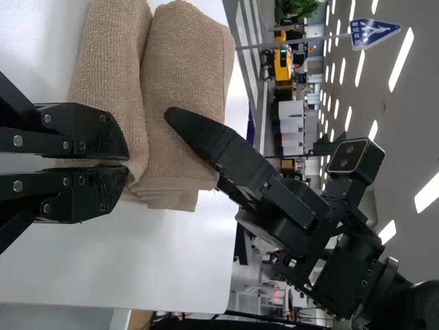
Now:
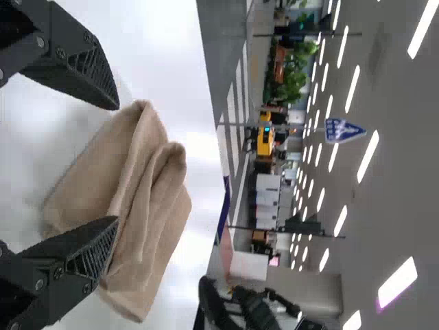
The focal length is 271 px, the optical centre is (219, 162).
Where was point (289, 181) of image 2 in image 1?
[313, 105]
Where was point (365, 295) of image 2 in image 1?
[401, 205]
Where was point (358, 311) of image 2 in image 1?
[392, 220]
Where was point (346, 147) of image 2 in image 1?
[375, 54]
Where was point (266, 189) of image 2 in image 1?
[289, 116]
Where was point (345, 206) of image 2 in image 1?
[375, 121]
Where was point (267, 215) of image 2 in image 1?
[294, 142]
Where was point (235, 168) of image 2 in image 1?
[255, 97]
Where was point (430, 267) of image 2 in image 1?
out of view
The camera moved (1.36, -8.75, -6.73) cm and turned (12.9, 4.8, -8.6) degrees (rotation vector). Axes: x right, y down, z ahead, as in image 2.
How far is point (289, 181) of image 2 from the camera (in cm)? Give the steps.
Same point in image 1: (313, 105)
Lens distortion: small
With the camera's turn undone = (313, 105) rotated by (-12.9, -4.8, 8.6) degrees = (290, 180)
Parallax in x = 290 - 289 = 1 px, too small to triangulate
Estimated depth ≈ 1004.9 cm
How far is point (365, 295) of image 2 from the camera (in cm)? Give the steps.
Same point in image 1: (401, 205)
Lens distortion: small
With the camera's turn undone = (401, 205) rotated by (-12.9, -4.8, 8.6) degrees = (369, 293)
Parallax in x = 369 - 365 = 4 px, too small to triangulate
Estimated depth ≈ 471.5 cm
